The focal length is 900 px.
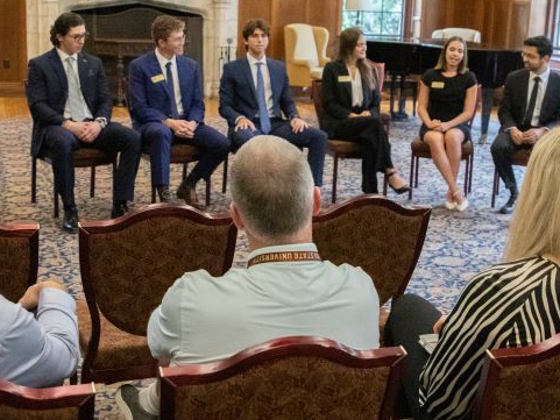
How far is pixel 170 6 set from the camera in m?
11.6

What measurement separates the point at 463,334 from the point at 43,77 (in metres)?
4.39

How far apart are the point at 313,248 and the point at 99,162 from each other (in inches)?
159

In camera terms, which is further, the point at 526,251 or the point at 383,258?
the point at 383,258

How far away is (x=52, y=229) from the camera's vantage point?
18.1ft

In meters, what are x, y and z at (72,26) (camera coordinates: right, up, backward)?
(-1.35, 1.20, -5.80)

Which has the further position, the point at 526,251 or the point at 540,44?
the point at 540,44

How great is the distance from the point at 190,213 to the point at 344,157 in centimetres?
366

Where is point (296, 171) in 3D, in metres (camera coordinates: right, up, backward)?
(0.03, 0.08, -1.88)

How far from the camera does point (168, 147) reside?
5.86 metres

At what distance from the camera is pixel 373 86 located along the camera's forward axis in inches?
262

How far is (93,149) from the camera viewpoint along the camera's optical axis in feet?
18.9

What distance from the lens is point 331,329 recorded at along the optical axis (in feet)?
6.00

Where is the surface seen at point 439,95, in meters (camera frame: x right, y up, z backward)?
(1.19, 0.85, -6.70)

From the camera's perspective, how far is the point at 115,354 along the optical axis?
2.84 m

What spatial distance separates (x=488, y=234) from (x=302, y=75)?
6.38m

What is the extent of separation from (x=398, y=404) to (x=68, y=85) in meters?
4.01

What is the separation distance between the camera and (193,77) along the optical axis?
246 inches

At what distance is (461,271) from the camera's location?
16.4 feet

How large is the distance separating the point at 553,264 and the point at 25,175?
570 centimetres

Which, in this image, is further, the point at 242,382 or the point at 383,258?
the point at 383,258

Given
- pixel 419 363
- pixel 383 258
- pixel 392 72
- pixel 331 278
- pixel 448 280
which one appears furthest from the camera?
pixel 392 72

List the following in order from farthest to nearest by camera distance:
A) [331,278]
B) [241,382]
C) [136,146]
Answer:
[136,146]
[331,278]
[241,382]
